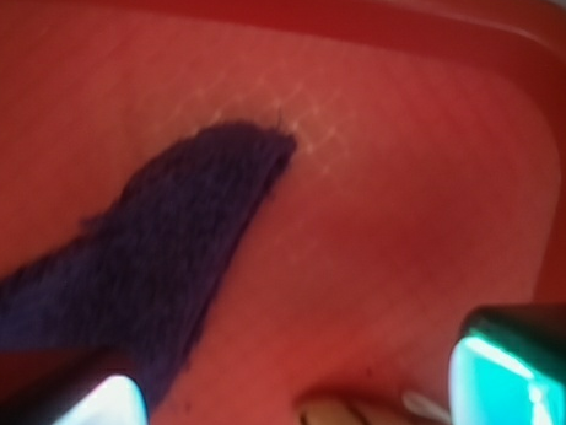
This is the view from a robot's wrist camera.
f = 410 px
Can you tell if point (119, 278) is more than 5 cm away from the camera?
Yes
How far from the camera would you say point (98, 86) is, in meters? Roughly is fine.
0.12 m
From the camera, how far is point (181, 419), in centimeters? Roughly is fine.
13 cm
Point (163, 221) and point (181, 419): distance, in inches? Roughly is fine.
3 in
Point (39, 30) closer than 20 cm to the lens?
Yes
